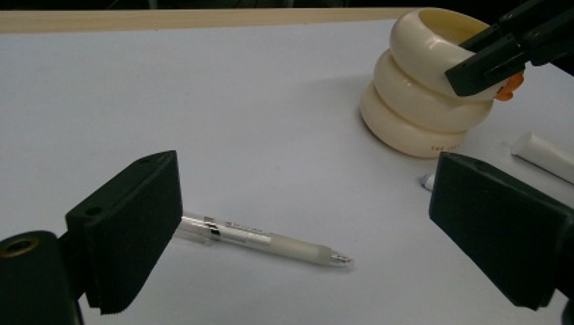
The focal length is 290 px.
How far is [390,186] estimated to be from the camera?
238 millimetres

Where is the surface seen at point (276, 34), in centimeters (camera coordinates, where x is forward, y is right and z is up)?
(37.7, -1.1, 16.4)

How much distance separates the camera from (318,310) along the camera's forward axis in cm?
16.4

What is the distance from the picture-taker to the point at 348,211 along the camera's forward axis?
21.3 centimetres

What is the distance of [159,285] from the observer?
0.514 feet

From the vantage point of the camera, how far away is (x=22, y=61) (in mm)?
254

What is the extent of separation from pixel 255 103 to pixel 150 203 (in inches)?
8.25

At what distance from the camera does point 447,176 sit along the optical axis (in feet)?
0.295

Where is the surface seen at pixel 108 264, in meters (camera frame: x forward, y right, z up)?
(0.062, -0.037, -0.022)

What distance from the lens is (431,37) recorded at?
0.681 feet

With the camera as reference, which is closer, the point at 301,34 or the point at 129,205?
the point at 129,205

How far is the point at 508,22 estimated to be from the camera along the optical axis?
0.197 m

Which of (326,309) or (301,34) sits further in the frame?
(301,34)

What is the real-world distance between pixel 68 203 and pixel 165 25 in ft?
0.941

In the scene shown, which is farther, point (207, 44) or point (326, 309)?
point (207, 44)

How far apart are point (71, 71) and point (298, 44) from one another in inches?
9.67

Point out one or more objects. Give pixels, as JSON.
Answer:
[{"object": "clear pen", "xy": [264, 239]}]
